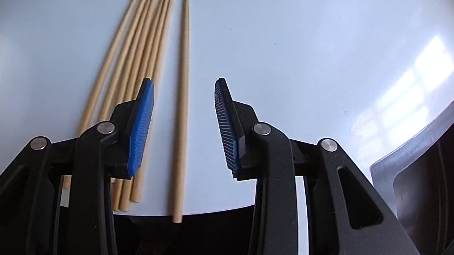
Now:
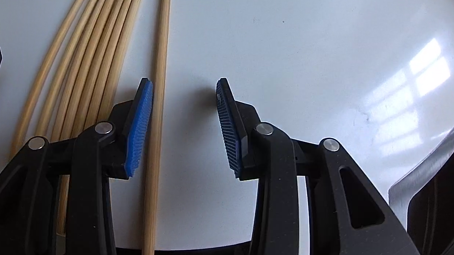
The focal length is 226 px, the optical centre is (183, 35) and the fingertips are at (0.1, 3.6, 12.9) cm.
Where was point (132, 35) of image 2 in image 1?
[162, 68]
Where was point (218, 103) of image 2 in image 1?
[217, 103]
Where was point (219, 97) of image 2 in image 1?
[217, 97]
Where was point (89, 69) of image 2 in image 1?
[133, 95]
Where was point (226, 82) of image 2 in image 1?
[224, 82]
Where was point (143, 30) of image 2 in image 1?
[171, 62]
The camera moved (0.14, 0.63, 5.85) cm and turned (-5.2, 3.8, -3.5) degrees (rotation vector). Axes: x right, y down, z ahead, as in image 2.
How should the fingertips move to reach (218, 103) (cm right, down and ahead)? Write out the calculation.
In image 1: (217, 103)
Lens distortion: too large to triangulate
Depth ≈ 11.2 cm
Right of the camera = (x - centre x) · depth / focal length = (218 - 183) · 11.2 / 226 = 1.7 cm
Down from the camera = (y - centre y) · depth / focal length = (103 - 35) · 11.2 / 226 = 3.4 cm
From the fingertips = (right, down, depth) - fingertips = (1.7, 3.4, 11.2) - (0.1, 3.6, 12.9) = (1.6, -0.2, -1.7) cm
Between the fingers? yes
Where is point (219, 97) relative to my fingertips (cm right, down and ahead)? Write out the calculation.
In image 1: (217, 97)
Lens distortion: too large to triangulate
Depth ≈ 11.2 cm
Right of the camera = (x - centre x) · depth / focal length = (219 - 183) · 11.2 / 226 = 1.8 cm
Down from the camera = (y - centre y) · depth / focal length = (97 - 35) · 11.2 / 226 = 3.1 cm
From the fingertips = (right, down, depth) - fingertips = (1.8, 3.1, 11.2) - (0.1, 3.6, 12.9) = (1.7, -0.5, -1.7) cm
Between the fingers? yes
